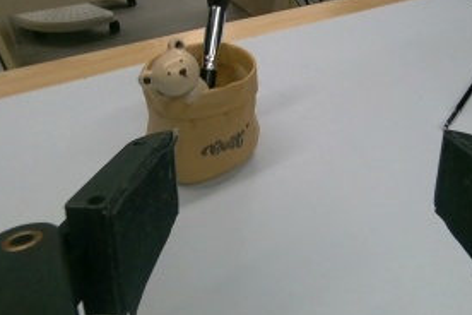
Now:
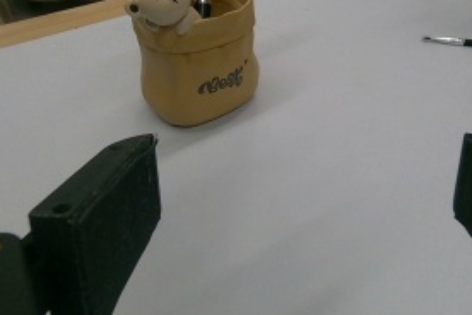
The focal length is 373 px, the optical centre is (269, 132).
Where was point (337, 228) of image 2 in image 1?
[330, 295]
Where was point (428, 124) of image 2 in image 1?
[419, 188]
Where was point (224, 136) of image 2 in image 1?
[224, 195]
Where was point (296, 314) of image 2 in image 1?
out of view
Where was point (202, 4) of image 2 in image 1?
[208, 70]
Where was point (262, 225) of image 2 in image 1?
[258, 289]
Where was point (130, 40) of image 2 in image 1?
[137, 92]
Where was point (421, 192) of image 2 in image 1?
[411, 259]
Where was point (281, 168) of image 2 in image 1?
[278, 230]
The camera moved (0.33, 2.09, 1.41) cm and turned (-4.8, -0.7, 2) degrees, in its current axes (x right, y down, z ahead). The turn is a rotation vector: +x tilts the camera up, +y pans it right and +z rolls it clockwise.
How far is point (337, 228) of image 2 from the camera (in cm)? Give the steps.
Match in image 1: (330, 295)
Lens distortion: small
Without the rotation = (330, 295) rotated by (4.8, 0.7, -2) degrees = (338, 257)
Parallax in y = 257 − 228 = 29 px
Pixels from centre = 257 − 132 = 125 px
Depth = (focal length × move down − pixels from centre × move ahead) / parallax = (373 × 2.09 − 125 × 1.41) / 29 = (779.57 − 176.25) / 29 = 603.32 / 29 = 20.8 cm
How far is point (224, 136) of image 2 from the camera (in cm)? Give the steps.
Match in image 1: (224, 195)
Lens distortion: small
Without the rotation = (224, 195) rotated by (4.8, 0.7, -2) degrees = (231, 165)
Parallax in y = 165 − 136 = 29 px
Pixels from centre = 165 − 132 = 33 px
Depth = (focal length × move down − pixels from centre × move ahead) / parallax = (373 × 2.09 − 33 × 1.41) / 29 = (779.57 − 46.53) / 29 = 733.04 / 29 = 25.3 cm
